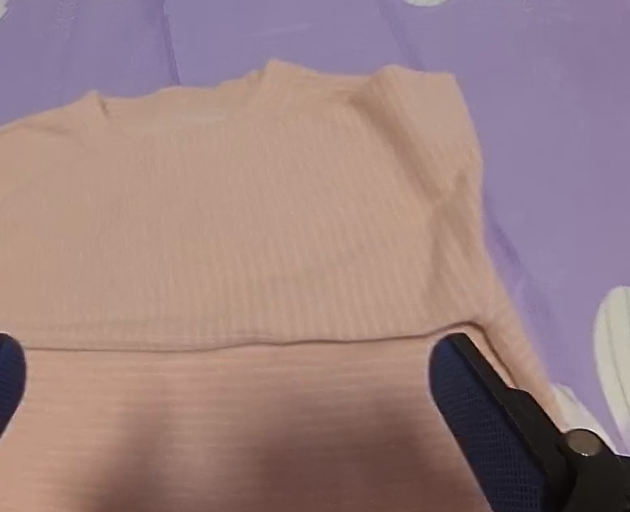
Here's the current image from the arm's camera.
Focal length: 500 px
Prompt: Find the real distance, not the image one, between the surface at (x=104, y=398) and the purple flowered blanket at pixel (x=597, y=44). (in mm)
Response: 399 millimetres

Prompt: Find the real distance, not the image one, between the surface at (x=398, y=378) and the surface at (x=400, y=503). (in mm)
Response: 54 millimetres

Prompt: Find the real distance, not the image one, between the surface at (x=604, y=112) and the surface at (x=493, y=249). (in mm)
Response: 144 millimetres

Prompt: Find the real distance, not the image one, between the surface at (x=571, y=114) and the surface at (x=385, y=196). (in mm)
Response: 149 millimetres

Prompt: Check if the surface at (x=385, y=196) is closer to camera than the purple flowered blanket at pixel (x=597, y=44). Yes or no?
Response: yes

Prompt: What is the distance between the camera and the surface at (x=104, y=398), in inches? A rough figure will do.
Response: 8 inches

